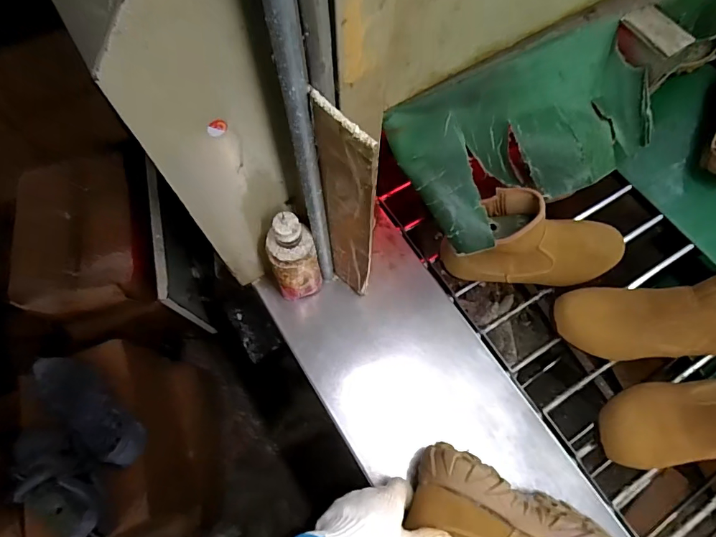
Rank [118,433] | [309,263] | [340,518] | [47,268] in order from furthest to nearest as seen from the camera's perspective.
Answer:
[47,268], [118,433], [309,263], [340,518]

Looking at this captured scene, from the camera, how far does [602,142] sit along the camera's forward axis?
0.62 meters

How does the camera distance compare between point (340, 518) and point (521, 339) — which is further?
point (521, 339)

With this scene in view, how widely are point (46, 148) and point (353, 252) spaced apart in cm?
130.9

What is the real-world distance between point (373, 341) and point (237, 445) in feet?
2.60

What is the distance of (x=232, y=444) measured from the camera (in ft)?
3.98

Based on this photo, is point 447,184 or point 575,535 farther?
point 447,184

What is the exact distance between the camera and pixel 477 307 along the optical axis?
2.938 feet

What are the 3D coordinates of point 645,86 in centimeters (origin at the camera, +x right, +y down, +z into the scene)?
(42.0, -26.5, 62.2)

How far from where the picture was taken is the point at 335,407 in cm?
59.3

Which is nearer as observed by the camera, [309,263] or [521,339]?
[309,263]

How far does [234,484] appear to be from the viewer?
1185 mm

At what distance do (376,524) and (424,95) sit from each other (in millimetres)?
480

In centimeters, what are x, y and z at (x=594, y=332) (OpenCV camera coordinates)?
(33.9, 9.1, 61.3)

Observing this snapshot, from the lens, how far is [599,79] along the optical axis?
61.7 cm

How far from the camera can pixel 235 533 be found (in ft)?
3.79

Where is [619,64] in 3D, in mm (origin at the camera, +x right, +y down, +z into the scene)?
(380, -296, 621)

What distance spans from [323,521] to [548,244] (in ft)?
1.58

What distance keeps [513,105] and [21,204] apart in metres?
1.15

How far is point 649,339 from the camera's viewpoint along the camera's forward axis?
594 mm

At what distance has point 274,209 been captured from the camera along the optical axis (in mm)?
537

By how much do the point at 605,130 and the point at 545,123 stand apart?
0.11 m

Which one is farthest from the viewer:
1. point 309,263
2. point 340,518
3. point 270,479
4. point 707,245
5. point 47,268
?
point 270,479
